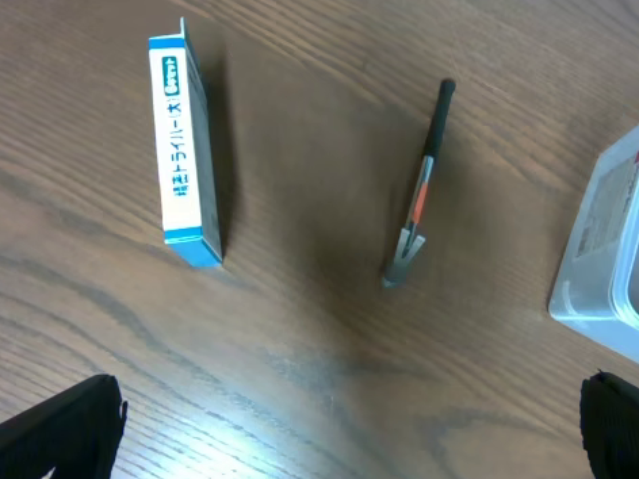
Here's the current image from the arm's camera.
* **less depth (pixel (465, 303) vs pixel (618, 405)):** pixel (618, 405)
* **pixel (77, 313) z distance from camera:** 31.4 centimeters
* **viewer distance to pixel (2, 92):** 35.0 centimeters
* **estimated depth of pixel (548, 39):** 39.4 centimeters
